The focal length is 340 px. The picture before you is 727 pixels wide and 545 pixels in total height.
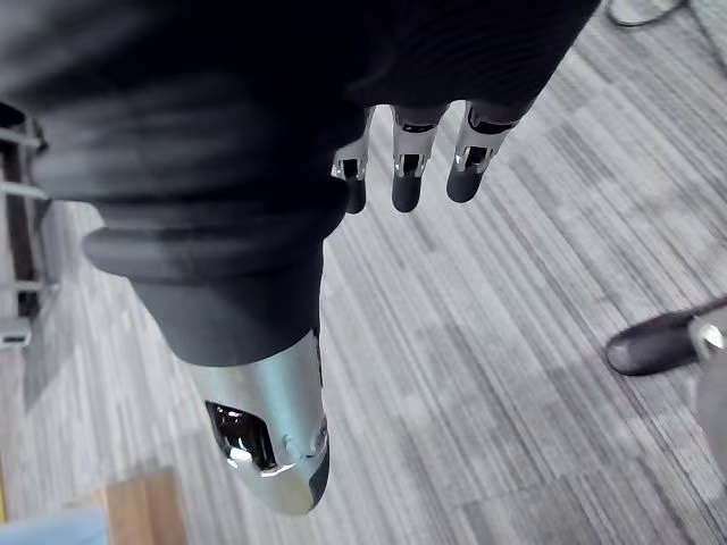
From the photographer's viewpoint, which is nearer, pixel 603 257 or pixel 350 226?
pixel 603 257

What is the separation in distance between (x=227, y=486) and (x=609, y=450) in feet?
3.105

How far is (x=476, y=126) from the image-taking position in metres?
0.127

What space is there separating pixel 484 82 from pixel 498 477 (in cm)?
64.8

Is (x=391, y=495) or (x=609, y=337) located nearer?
(x=609, y=337)

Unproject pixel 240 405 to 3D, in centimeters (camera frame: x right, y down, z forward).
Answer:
(-2.2, 2.3, 6.6)

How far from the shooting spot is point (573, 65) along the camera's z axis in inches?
24.34

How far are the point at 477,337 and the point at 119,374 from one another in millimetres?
1574

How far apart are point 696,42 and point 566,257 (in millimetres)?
386

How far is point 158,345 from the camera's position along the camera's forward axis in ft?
4.403

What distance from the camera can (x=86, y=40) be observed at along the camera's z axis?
0.036 m

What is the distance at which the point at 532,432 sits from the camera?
55.4cm

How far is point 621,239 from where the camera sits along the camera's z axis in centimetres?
53.4

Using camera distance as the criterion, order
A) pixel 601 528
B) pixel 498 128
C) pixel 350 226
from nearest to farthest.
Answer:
1. pixel 498 128
2. pixel 601 528
3. pixel 350 226

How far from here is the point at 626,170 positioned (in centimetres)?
54.8

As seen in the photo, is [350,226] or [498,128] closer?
[498,128]

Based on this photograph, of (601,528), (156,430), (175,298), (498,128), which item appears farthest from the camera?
(156,430)

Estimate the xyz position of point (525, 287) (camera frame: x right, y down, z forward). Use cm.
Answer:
(29.3, 0.5, 59.4)

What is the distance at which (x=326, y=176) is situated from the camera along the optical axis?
6.1cm

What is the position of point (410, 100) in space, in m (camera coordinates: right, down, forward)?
(0.012, -0.040, 0.074)

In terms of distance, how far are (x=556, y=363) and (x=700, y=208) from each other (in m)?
0.299

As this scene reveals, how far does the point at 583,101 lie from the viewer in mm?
598

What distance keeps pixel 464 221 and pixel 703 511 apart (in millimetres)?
539
